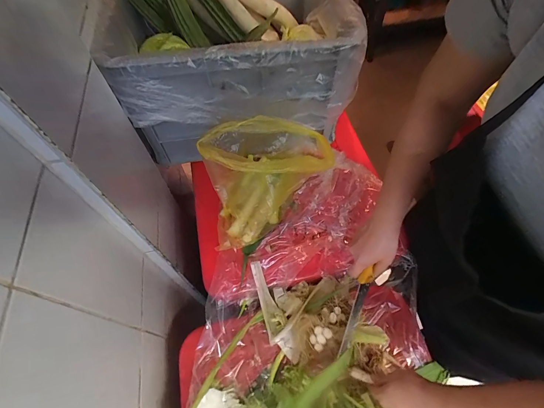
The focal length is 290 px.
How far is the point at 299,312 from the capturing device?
572mm

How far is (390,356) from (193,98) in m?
0.634

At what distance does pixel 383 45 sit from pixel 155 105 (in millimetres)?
1694

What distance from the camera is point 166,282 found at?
755 mm

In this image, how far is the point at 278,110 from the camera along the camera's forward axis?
643mm

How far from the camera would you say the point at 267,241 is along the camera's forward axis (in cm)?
66.0

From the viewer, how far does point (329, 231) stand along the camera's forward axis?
0.675m

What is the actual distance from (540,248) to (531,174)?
0.191 ft

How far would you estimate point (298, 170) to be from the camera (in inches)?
24.30

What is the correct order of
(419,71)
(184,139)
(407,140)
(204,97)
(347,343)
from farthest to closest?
(419,71), (184,139), (204,97), (347,343), (407,140)

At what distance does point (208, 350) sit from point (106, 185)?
0.478m

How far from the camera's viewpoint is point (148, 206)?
0.857m

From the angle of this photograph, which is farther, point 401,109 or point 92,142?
point 401,109

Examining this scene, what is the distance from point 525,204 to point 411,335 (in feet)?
1.477

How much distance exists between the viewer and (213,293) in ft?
2.013

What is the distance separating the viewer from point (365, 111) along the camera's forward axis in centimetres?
200.8

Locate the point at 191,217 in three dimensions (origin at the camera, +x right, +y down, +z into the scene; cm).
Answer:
(-35.5, 5.8, 127.0)

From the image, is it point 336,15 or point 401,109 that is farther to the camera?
point 401,109

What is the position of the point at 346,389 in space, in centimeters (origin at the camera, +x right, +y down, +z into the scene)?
(13.7, 34.1, 53.1)

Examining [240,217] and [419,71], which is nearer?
[240,217]

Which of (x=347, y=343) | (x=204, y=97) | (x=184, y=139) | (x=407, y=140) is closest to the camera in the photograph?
(x=407, y=140)

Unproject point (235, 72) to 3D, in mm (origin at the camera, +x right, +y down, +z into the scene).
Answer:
(-70, -252, 552)

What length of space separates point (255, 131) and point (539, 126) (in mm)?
499
